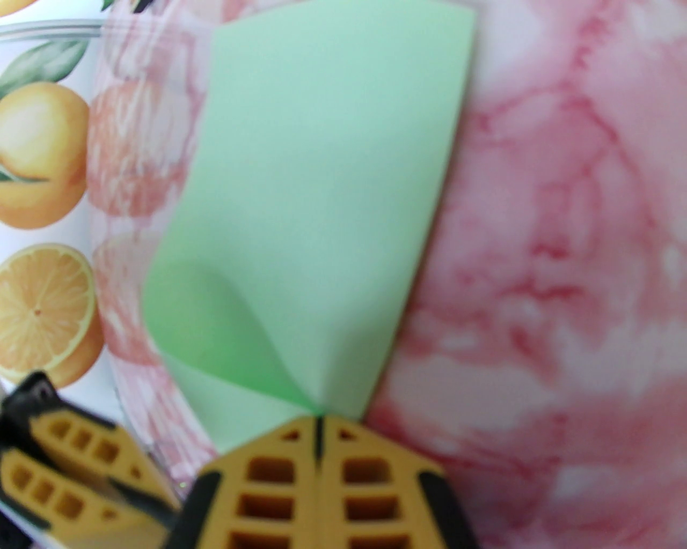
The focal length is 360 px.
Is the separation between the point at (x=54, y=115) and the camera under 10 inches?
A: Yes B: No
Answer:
B: No
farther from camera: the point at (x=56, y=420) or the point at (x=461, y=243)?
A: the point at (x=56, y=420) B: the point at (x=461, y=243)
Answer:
A: the point at (x=56, y=420)
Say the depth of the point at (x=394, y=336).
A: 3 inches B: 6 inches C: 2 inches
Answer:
A: 3 inches
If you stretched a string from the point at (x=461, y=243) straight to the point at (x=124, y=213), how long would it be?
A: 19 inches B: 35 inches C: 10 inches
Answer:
C: 10 inches
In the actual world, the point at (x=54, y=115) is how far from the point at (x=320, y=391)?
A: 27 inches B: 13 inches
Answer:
A: 27 inches
